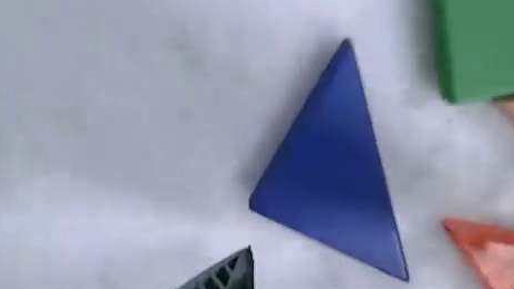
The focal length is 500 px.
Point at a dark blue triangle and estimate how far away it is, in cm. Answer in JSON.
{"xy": [334, 179], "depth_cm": 12.6}
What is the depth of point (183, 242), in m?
0.138
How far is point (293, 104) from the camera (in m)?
0.126
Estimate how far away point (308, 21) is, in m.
0.119
